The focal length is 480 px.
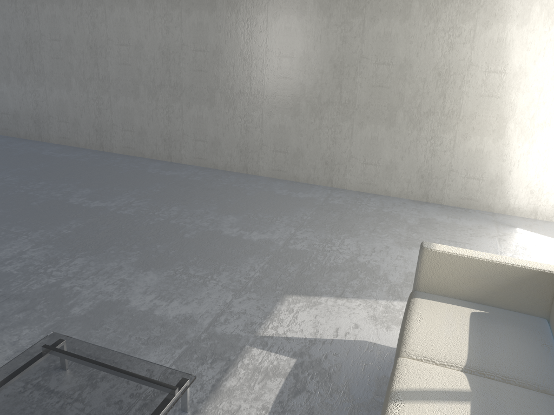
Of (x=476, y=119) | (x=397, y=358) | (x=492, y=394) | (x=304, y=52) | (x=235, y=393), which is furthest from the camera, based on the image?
(x=304, y=52)

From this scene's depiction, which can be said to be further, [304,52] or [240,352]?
[304,52]

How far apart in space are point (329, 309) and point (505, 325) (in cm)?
102

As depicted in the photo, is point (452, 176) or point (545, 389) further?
point (452, 176)

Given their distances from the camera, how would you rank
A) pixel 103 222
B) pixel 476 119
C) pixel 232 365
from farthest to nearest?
1. pixel 476 119
2. pixel 103 222
3. pixel 232 365

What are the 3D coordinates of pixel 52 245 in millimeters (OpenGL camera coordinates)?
(-1603, -273, -3429)

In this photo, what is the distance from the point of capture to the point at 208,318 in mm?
2663

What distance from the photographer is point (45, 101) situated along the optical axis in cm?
622

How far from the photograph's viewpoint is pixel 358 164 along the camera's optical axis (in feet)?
16.5

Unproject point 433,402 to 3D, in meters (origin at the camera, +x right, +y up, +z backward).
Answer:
(0.52, -0.65, -1.59)

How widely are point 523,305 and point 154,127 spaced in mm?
4629

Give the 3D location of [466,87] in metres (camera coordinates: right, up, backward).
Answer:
(1.75, 1.11, -4.45)

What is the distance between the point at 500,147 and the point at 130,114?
4.13 meters

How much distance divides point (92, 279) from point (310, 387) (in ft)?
5.18

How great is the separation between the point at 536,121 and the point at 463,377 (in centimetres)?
339

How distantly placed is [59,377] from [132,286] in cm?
109

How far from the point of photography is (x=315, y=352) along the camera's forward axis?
2431 mm

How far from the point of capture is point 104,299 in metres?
2.79

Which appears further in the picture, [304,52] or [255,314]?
[304,52]

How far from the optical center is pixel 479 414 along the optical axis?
5.08ft

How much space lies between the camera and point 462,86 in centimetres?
445

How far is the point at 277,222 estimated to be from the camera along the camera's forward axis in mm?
4100

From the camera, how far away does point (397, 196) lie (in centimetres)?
497
